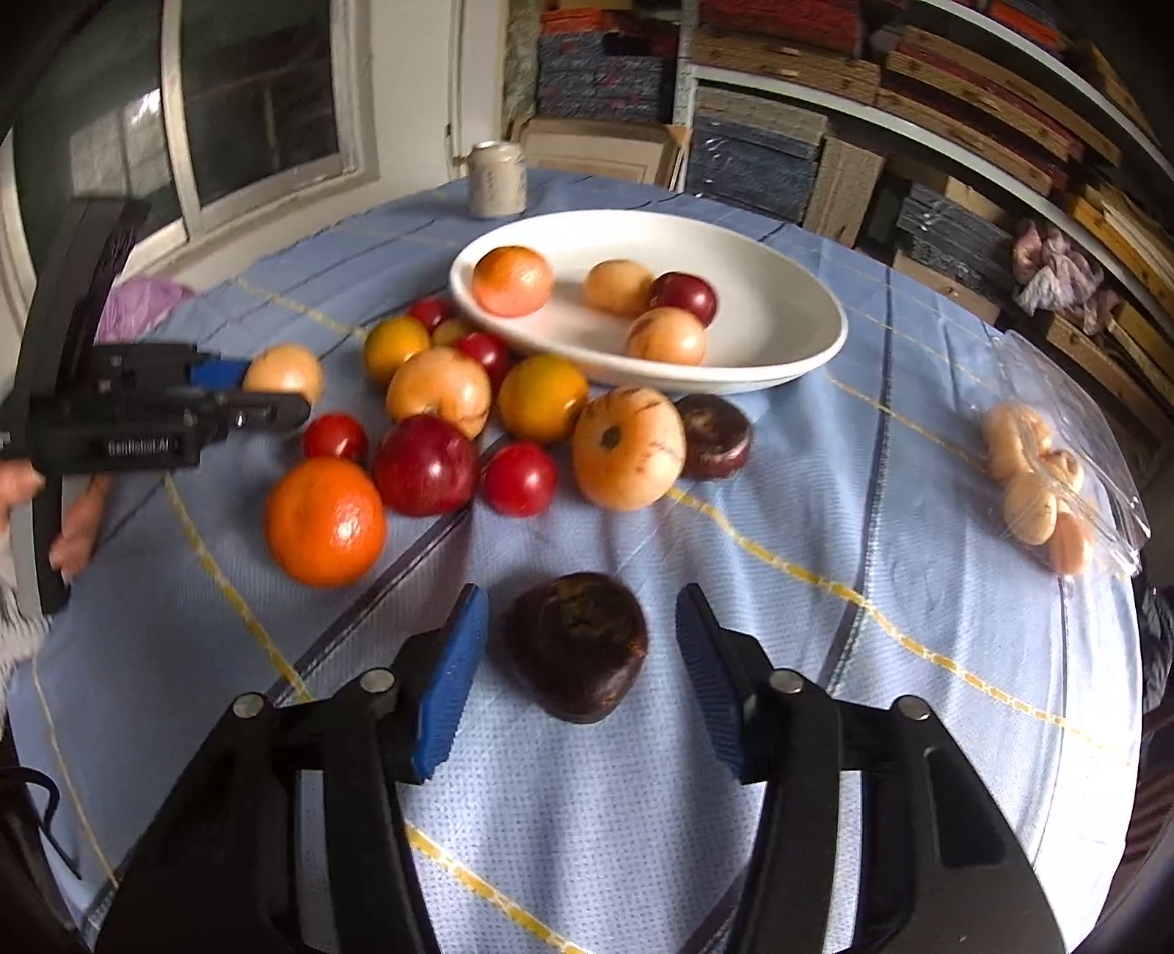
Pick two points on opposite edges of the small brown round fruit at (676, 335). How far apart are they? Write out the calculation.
Actual span ≈ 3.8 cm
Edge pixels: (629, 329), (705, 340)
Span in pixels = sqrt((705 - 629)^2 + (340 - 329)^2) = 77 px
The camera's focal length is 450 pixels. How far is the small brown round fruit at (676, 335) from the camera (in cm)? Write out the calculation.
Depth = focal length * actual span / span in pixels = 450 * 3.8 / 77 = 22.2 cm
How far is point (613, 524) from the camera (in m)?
0.174
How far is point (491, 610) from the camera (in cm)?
14.7
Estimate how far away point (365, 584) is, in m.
0.151
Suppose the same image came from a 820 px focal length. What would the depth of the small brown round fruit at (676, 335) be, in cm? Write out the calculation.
Depth = focal length * actual span / span in pixels = 820 * 3.8 / 77 = 40.5 cm
